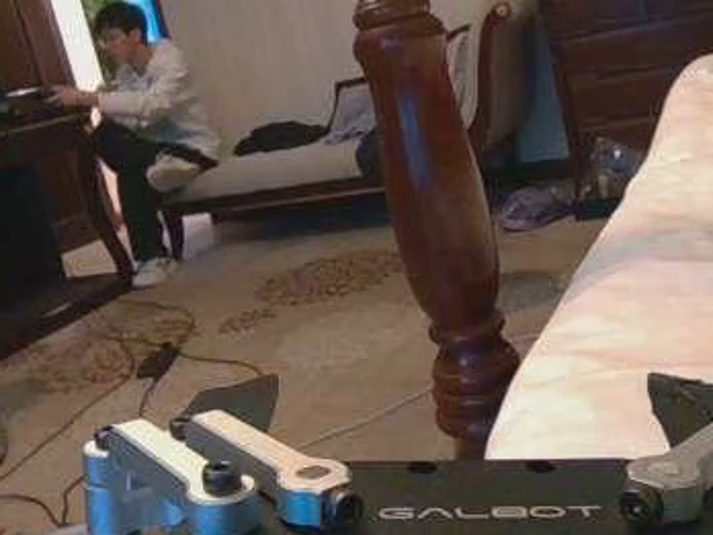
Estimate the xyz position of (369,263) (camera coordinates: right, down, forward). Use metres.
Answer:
(0.054, -0.018, 3.093)

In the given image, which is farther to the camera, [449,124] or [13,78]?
[13,78]

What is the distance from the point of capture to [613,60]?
3.046 meters

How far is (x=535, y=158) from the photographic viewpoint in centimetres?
371.7

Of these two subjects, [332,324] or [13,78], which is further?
[13,78]

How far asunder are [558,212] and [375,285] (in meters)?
0.876

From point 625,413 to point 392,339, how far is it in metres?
1.974

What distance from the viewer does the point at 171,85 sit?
354.6 cm

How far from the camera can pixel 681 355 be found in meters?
0.423

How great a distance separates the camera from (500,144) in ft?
10.927

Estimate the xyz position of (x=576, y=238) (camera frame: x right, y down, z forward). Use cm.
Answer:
(79.4, -10.3, 286.3)

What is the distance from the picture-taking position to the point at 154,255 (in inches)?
141.96

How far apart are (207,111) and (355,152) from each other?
1412 mm

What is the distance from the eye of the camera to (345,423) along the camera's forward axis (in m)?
1.920

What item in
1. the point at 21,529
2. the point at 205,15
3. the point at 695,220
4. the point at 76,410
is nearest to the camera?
the point at 695,220

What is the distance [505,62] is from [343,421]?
1788mm

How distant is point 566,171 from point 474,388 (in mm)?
3033

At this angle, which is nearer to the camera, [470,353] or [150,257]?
[470,353]

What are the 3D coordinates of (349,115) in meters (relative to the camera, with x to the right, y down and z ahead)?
(-0.033, -0.746, 3.941)

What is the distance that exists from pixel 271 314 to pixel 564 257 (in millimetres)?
1013

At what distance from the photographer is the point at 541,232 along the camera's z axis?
3017 mm

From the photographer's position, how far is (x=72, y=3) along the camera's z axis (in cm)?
486.4

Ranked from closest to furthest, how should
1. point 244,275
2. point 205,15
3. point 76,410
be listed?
1. point 76,410
2. point 244,275
3. point 205,15
